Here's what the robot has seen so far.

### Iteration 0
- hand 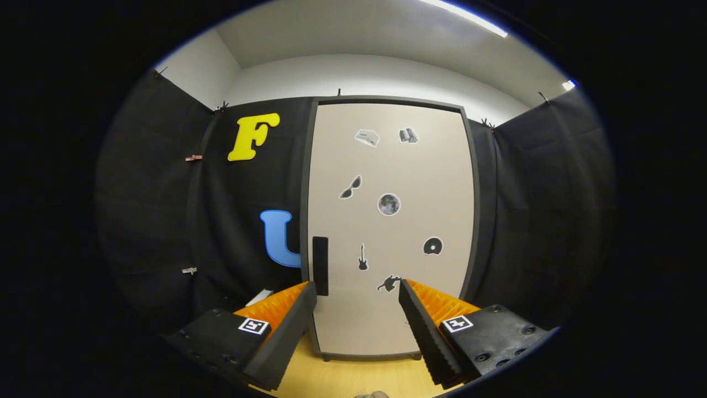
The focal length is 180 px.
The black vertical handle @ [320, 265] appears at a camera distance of 344 mm.

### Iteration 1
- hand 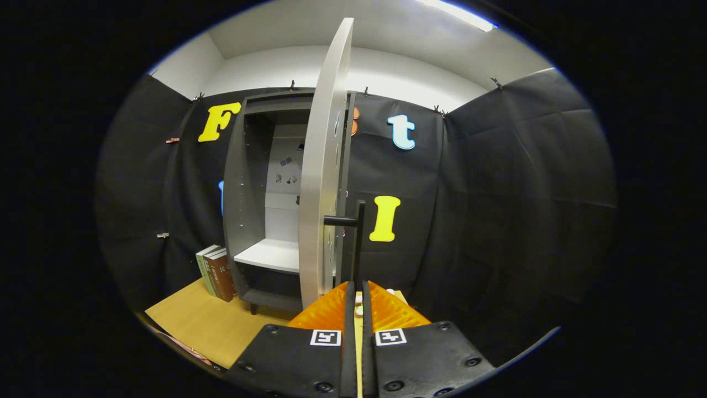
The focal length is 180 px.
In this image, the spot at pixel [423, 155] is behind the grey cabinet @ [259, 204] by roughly 329 mm.
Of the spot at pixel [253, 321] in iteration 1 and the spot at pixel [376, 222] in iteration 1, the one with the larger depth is the spot at pixel [376, 222] in iteration 1.

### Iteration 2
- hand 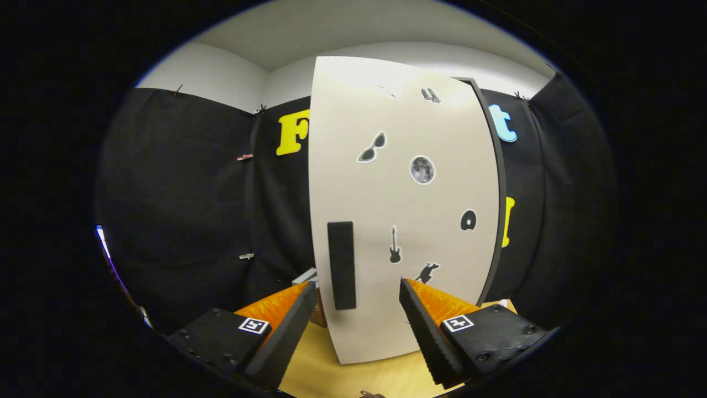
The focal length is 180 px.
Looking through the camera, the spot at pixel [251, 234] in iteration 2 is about 935 mm away.
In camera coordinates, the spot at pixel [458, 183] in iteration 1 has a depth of 941 mm.
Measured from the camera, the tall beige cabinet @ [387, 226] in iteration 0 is 343 mm away.
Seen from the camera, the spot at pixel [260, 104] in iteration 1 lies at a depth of 431 mm.
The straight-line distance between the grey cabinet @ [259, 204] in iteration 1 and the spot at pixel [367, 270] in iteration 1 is 772 mm.
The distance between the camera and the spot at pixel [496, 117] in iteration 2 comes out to 632 mm.
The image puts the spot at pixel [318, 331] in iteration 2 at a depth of 548 mm.
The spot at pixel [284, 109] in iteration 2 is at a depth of 859 mm.
